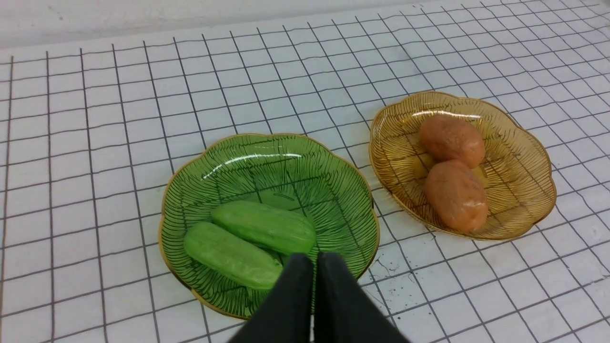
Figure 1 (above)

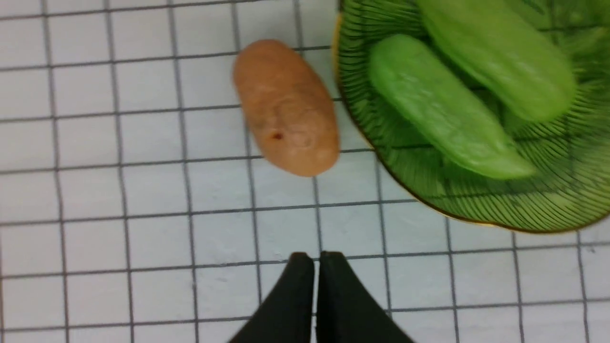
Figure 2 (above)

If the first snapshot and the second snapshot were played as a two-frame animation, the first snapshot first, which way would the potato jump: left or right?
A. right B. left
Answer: B.
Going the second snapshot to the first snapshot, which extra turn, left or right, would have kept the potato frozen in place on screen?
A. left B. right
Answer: B.
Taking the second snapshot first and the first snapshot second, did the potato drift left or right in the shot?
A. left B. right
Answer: B.
